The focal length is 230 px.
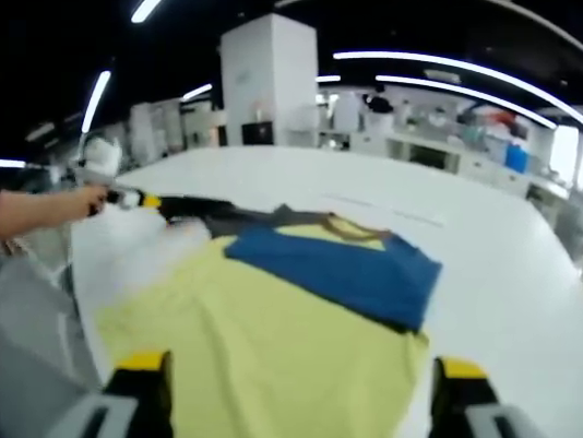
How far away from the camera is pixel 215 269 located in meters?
0.319

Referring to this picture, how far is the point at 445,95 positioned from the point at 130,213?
704.7cm

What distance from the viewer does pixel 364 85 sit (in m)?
5.572

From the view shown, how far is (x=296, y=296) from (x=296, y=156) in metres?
0.887

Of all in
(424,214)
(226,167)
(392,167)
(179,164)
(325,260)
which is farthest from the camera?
(179,164)

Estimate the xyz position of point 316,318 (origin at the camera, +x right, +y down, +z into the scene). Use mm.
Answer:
(27, 107, 231)

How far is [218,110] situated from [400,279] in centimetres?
362.0

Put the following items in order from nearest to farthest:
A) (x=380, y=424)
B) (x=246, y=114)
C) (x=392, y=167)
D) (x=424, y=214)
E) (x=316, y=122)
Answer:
(x=380, y=424)
(x=424, y=214)
(x=392, y=167)
(x=316, y=122)
(x=246, y=114)

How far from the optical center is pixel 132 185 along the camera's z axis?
0.954 meters

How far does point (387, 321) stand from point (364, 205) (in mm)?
330

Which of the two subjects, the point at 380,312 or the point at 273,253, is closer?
the point at 380,312

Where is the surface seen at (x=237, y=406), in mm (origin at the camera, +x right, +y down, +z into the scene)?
(-47, 153, 139)

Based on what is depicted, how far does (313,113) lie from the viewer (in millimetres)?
2572

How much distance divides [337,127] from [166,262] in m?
2.492

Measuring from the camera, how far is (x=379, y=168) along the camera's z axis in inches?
32.86

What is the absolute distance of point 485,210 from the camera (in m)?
0.492

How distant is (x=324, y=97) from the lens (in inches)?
219.73

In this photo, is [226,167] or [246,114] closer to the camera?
[226,167]

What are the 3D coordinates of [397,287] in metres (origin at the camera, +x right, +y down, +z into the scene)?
(0.133, 0.083, 0.255)

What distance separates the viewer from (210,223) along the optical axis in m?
0.452

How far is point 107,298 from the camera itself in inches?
10.25

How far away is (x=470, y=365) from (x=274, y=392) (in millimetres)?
155

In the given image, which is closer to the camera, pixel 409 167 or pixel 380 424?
pixel 380 424
